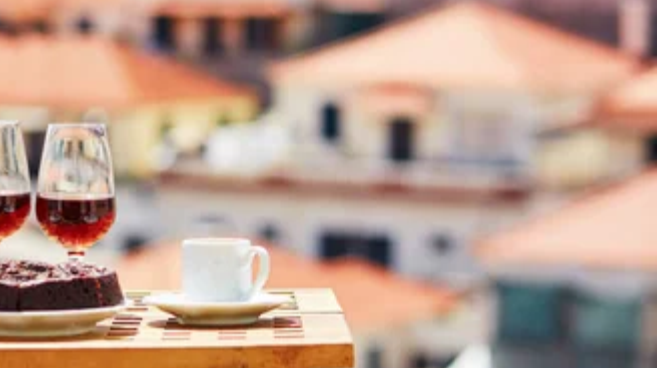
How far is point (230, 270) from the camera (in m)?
4.78
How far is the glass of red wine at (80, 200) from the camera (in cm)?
493.0
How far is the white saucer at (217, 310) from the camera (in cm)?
475.0
